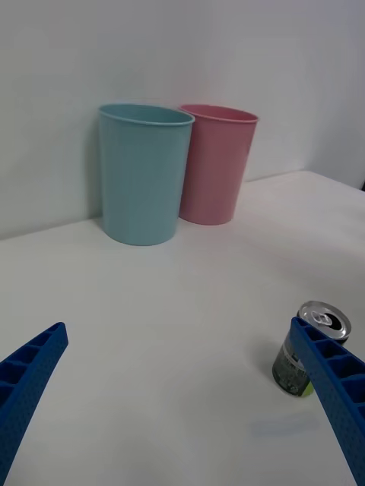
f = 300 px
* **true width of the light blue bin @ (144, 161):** 15 centimetres
